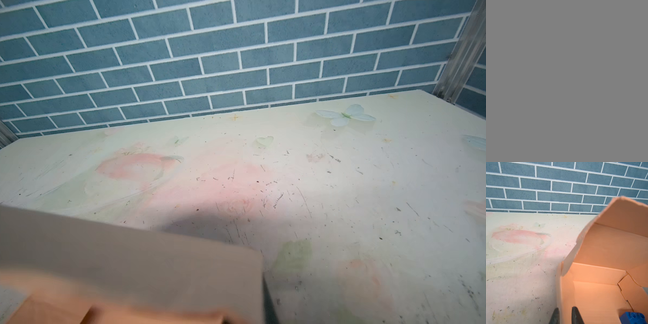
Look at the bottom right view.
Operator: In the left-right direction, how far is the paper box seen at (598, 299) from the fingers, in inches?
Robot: 2.6 inches right.
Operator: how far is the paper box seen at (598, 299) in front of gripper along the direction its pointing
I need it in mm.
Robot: Something like 85 millimeters.
